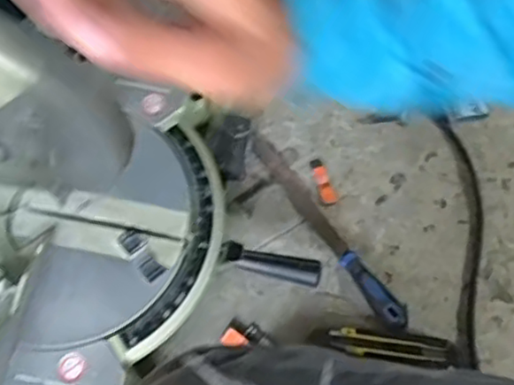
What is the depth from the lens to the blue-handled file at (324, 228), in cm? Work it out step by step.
Edge pixels: (251, 138), (406, 326)
Actual size across the line of sight: about 29.3 cm
Size in the image = sqrt((406 - 251)^2 + (326 - 138)^2) = 244 px
Focal length: about 670 px
Distance = focal length * actual size / size in the image = 670 * 29.3 / 244 = 80.5 cm
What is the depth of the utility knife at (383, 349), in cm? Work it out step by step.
Edge pixels: (328, 338), (454, 354)
Actual size across the line of sight: about 14.4 cm
Size in the image = sqrt((454 - 328)^2 + (354 - 338)^2) = 127 px
Distance = focal length * actual size / size in the image = 670 * 14.4 / 127 = 76.0 cm
